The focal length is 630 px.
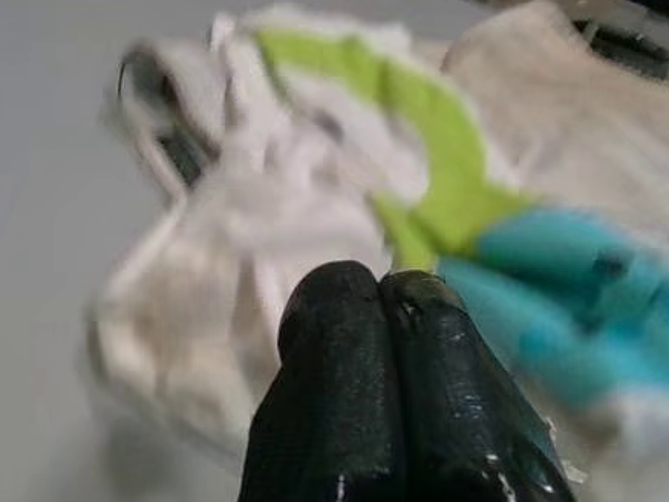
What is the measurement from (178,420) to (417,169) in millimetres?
150

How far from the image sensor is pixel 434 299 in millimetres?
83

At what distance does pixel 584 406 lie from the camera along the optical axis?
5.17 inches

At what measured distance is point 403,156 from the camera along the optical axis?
0.276 m

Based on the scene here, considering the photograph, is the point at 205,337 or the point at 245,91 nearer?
the point at 205,337

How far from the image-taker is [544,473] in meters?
0.061

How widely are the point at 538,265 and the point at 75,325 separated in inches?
5.77

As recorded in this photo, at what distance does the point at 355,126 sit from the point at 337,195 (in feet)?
0.218

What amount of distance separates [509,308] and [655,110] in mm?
405

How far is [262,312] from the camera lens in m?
0.176

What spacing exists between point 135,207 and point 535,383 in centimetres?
18.1

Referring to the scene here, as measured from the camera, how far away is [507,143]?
0.366m

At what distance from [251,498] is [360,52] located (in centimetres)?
35.1

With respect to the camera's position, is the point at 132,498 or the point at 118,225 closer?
the point at 132,498

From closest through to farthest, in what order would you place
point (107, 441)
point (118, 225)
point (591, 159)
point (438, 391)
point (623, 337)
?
point (438, 391), point (623, 337), point (107, 441), point (118, 225), point (591, 159)

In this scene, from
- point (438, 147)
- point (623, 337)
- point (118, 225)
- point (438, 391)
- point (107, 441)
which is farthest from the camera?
point (438, 147)

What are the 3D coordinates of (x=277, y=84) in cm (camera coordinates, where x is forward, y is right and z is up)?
(32.1, -2.9, 8.6)

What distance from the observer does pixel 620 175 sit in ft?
1.192

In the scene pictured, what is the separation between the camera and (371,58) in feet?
1.235

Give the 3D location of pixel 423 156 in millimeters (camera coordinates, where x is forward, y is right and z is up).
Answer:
(282, 40, 42)

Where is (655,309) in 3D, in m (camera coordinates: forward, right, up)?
(0.143, 0.074, -0.014)

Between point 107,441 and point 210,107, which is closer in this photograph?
point 107,441

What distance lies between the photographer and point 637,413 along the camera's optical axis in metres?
0.122
